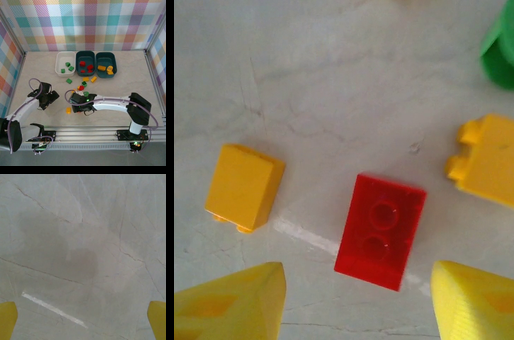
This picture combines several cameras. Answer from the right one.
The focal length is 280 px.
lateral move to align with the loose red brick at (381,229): right: 11 mm
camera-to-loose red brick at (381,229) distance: 127 mm
